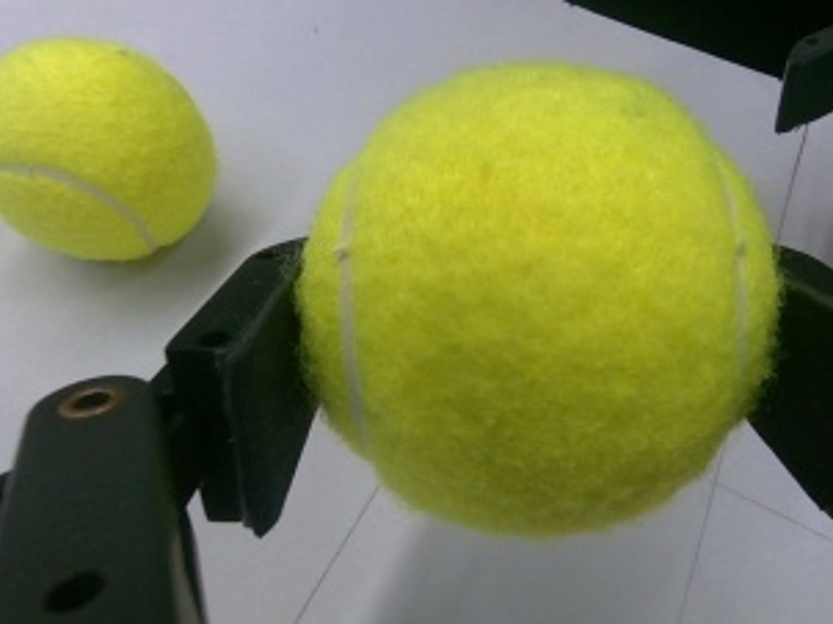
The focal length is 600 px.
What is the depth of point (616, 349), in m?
0.069
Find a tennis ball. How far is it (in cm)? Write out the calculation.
Pixel: (84, 131)
Endpoints: (88, 40), (88, 258)
Size in pixels = 258 - 40 = 218 px
True size ≈ 6.2 cm
Depth = focal length * true size / size in pixels = 600 * 6.2 / 218 = 17.1 cm
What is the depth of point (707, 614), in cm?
16.7
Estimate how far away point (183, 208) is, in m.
0.190
